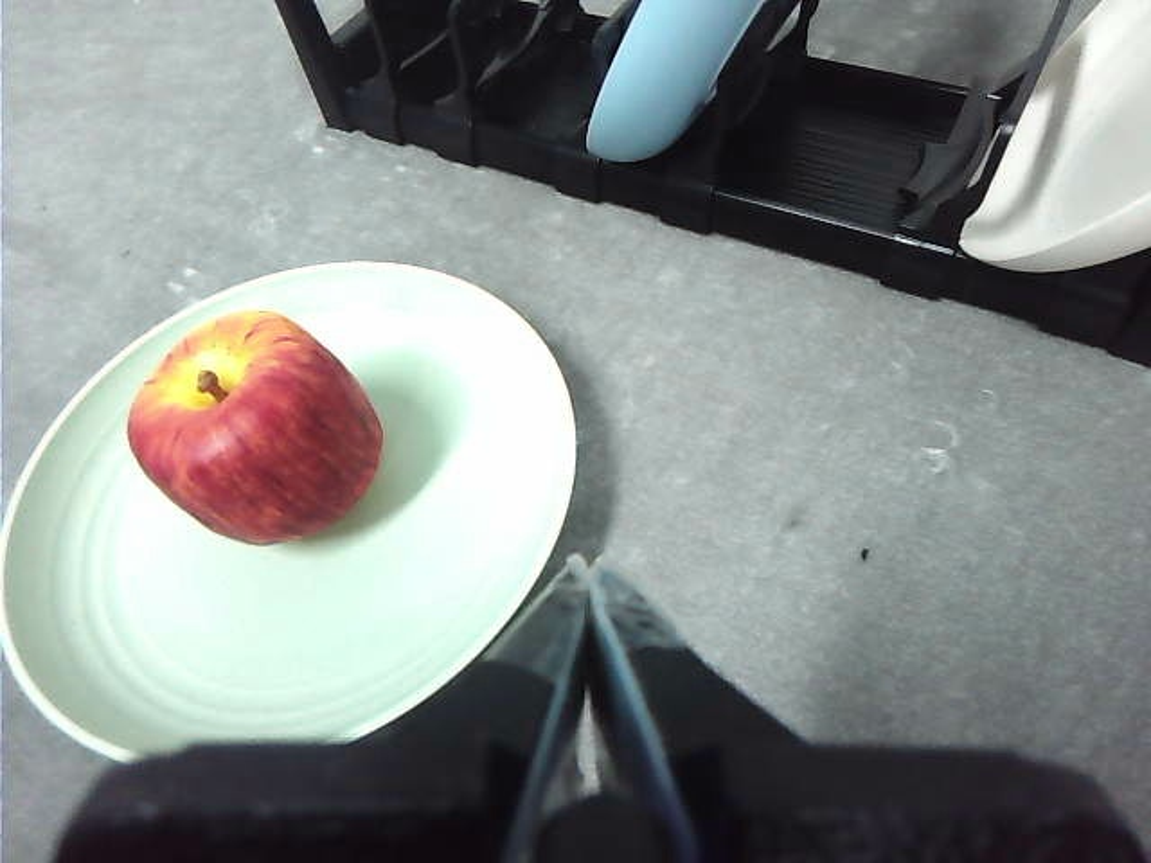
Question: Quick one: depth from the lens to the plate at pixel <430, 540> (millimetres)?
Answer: about 280 mm

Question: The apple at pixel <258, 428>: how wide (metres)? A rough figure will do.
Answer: about 0.07 m

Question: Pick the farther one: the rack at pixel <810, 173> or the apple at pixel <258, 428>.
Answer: the rack

